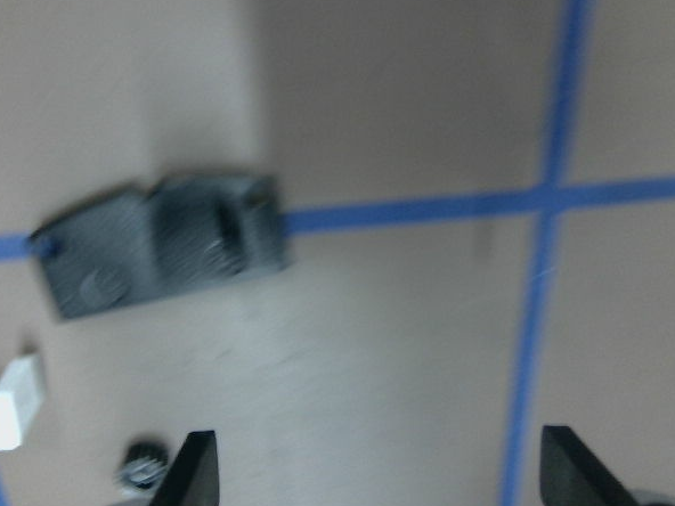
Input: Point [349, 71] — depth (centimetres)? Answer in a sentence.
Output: Point [349, 71] is at a depth of 20.3 centimetres.
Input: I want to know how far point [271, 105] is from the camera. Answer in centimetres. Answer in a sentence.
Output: Relative to the camera, point [271, 105] sits at a depth of 20.4 centimetres.
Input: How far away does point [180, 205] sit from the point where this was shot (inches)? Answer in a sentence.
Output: Along the camera's viewing axis, point [180, 205] is 8.4 inches out.
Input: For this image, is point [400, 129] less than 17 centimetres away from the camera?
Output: No
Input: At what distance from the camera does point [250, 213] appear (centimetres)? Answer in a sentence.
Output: In this image, the depth of point [250, 213] is roughly 21.7 centimetres.
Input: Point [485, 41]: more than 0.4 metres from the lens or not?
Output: No
